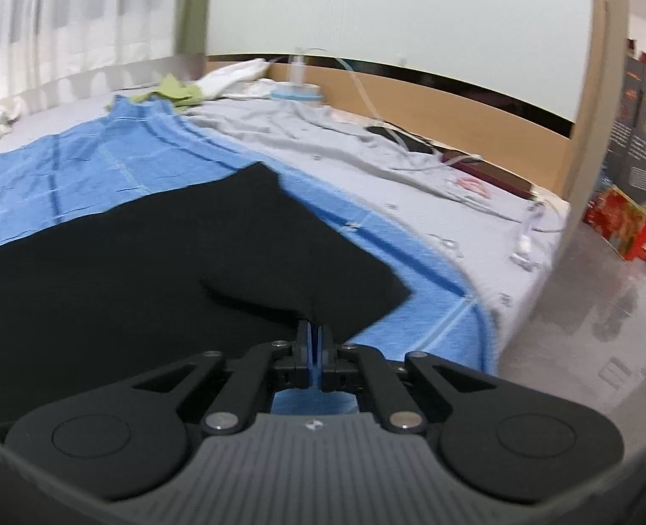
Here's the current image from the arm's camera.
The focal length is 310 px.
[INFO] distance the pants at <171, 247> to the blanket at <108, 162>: 282 mm
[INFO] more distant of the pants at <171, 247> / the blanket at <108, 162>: the blanket
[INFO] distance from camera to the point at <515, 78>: 425 mm
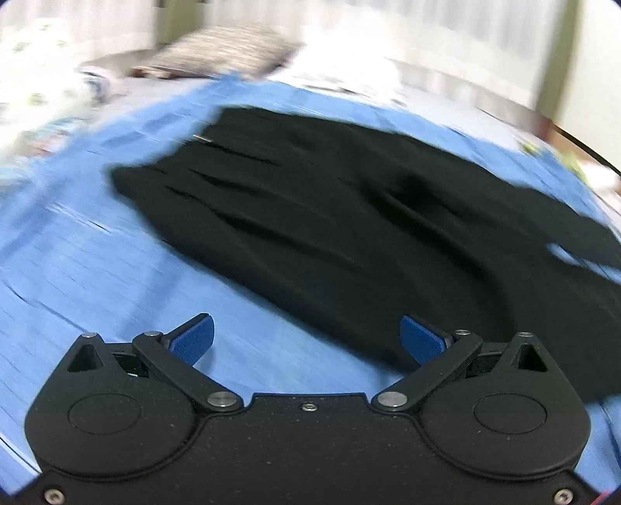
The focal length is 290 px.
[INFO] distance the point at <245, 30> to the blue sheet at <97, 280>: 1224 mm
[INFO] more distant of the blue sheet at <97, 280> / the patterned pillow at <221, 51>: the patterned pillow
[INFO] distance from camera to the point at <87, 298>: 166 mm
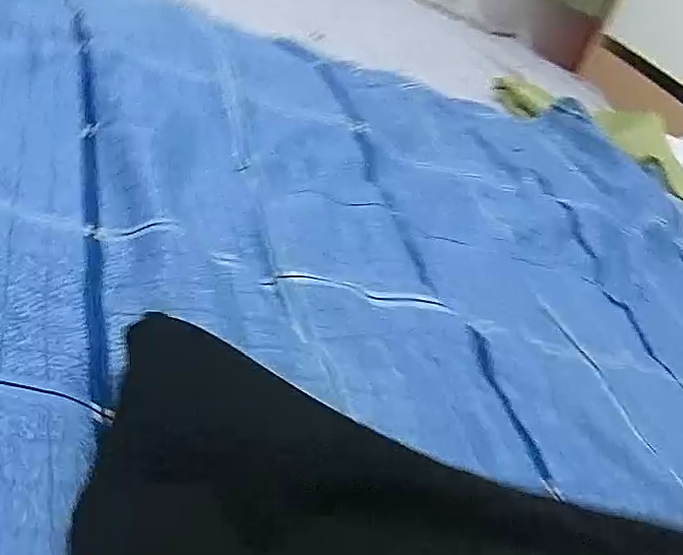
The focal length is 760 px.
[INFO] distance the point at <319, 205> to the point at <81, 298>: 192 mm
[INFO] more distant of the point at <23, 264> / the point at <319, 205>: the point at <319, 205>
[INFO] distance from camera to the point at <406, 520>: 242 mm
